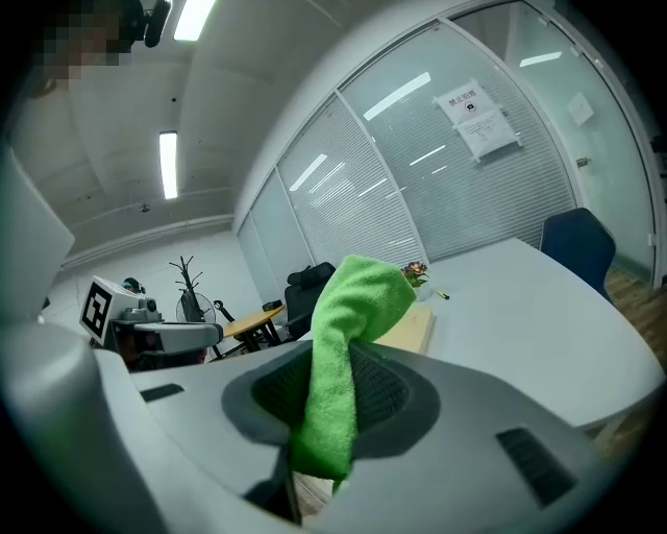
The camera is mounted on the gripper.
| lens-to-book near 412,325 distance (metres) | 0.4 |
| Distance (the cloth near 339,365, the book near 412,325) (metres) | 0.3 |
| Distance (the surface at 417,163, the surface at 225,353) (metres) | 4.0 |
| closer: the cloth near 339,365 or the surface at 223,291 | cloth near 339,365 |
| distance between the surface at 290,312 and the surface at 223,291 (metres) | 2.1 |
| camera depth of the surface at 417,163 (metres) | 0.8 |
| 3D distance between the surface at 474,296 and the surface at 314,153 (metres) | 1.6 |
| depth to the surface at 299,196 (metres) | 1.6 |
